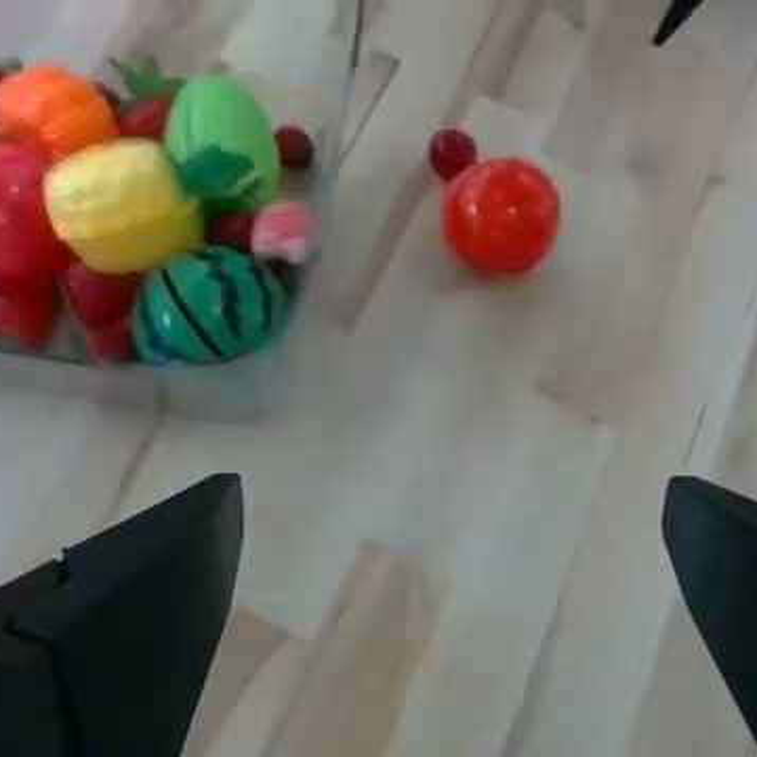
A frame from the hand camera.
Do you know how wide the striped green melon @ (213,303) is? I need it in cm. 5.7 centimeters.
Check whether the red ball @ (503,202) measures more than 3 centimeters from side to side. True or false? True.
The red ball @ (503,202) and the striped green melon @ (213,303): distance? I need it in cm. 13.4 centimeters.
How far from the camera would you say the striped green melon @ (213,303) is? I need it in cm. 25.0 centimeters.
